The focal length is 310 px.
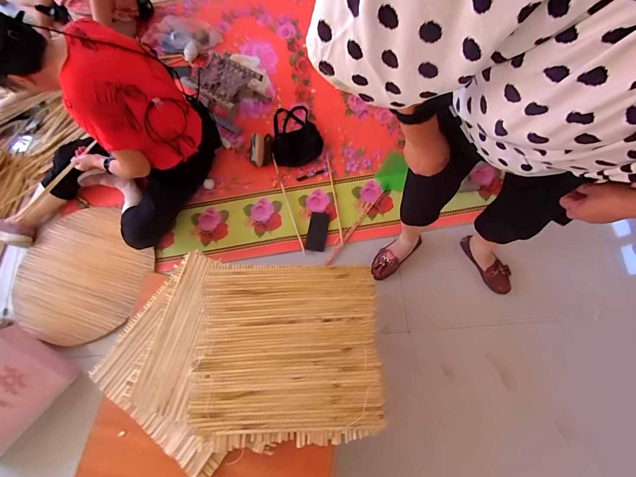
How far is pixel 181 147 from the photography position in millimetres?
1184

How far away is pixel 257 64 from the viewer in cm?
162.5

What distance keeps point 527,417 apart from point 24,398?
2075 mm

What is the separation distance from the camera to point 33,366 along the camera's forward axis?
3.555 feet

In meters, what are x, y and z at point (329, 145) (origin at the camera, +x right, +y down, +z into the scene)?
(0.050, -0.421, 1.425)

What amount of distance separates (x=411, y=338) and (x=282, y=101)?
1.210 metres

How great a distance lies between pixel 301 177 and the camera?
1.394 m

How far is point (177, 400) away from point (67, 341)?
2.231ft

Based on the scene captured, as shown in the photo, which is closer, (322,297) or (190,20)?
(322,297)

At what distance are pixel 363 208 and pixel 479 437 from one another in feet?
4.011

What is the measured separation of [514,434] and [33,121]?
2773 millimetres

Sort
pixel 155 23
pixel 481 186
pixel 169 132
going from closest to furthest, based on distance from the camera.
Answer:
pixel 169 132, pixel 481 186, pixel 155 23

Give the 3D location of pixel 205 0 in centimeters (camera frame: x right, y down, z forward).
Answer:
(-61.8, -130.6, 172.3)

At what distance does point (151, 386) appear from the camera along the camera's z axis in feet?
2.993

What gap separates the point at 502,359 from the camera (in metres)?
1.220

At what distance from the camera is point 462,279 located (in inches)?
48.66

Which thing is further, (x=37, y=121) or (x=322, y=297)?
(x=37, y=121)

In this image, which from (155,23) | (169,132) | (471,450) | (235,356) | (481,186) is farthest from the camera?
(155,23)

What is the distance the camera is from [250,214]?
134.6 centimetres

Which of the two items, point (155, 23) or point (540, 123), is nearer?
point (540, 123)

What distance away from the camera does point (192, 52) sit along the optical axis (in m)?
1.587

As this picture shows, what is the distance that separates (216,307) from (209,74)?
1.038m

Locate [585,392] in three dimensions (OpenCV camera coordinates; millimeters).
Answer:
(1460, 839, 1715)
